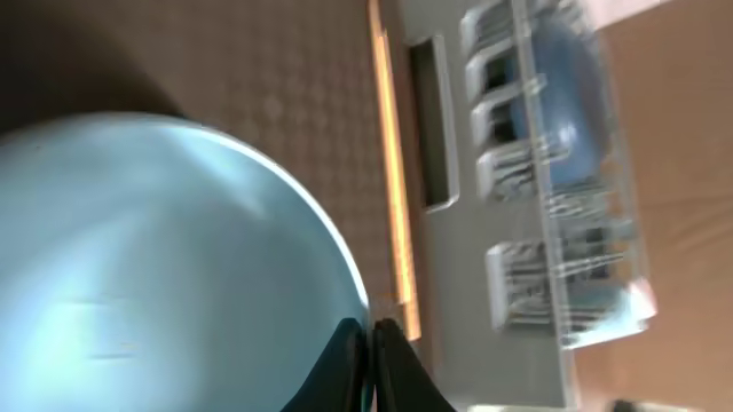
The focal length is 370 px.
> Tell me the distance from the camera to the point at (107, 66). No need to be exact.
6 in
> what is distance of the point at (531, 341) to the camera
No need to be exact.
10 in
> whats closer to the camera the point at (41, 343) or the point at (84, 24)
the point at (41, 343)
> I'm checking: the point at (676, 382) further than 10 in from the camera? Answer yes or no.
yes
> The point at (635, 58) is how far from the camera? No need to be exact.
31 in
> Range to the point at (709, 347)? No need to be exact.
28 in
